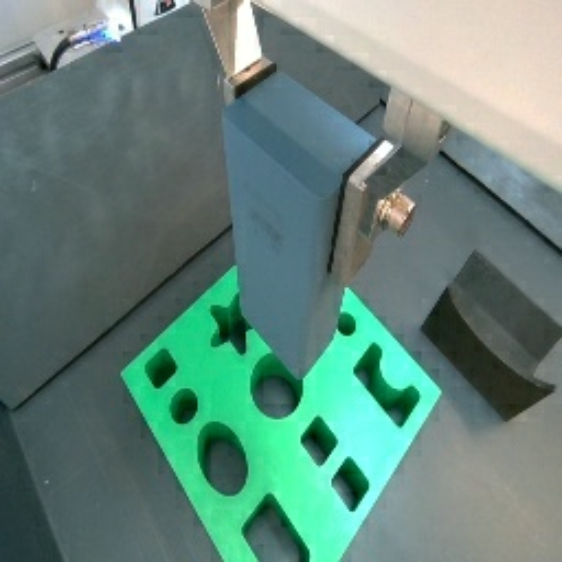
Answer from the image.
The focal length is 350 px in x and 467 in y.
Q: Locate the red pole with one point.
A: I can't spot any red pole.
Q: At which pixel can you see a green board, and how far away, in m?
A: 222,378, 0.348 metres
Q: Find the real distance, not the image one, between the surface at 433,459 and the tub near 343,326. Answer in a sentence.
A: No tub in view, so I can't say.
